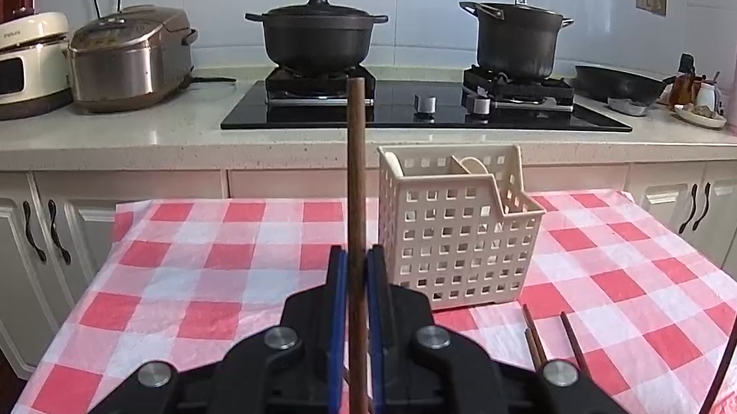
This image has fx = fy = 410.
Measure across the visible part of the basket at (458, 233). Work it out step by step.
Real size ≈ 16.1 cm
Opposite edges: (460, 145), (460, 307)
Apparent size = 307 − 145 = 162 px
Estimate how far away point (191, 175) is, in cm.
58.5
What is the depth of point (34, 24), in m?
0.686
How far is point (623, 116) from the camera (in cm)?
84.9
